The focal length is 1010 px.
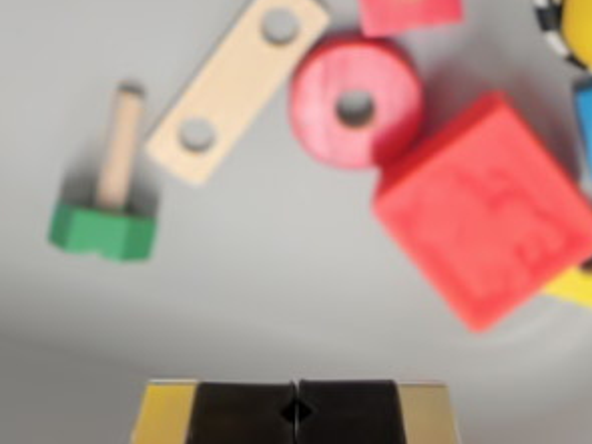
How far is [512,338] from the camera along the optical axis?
1.309 ft

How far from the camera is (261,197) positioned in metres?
0.38

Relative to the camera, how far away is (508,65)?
1.167ft

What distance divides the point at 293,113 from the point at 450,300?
84 mm

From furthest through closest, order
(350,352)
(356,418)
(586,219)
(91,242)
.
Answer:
1. (350,352)
2. (91,242)
3. (586,219)
4. (356,418)

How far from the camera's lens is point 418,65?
35.7 cm

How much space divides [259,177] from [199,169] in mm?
23

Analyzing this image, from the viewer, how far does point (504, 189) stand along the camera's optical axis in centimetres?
31.6

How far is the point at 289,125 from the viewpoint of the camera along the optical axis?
0.37 metres

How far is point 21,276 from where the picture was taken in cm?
39.2

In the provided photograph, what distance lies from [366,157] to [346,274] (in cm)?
5.5

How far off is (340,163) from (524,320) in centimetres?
10.2

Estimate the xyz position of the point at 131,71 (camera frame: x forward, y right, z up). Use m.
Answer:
(0.362, -0.059, 0.054)

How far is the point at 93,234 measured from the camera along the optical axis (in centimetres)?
35.0

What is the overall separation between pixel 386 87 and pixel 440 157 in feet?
0.14

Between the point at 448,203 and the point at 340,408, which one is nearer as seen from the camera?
the point at 340,408

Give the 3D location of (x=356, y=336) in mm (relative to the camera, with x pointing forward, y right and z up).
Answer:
(400, 24, -44)

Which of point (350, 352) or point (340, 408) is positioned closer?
point (340, 408)

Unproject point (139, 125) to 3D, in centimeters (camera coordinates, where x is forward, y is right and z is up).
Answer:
(36.8, -5.7, 3.5)

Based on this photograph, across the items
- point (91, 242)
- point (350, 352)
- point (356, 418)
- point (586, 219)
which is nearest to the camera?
point (356, 418)

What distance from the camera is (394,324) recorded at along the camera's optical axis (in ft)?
1.31

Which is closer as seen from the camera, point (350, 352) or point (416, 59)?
point (416, 59)

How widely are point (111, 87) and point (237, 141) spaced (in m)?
0.05
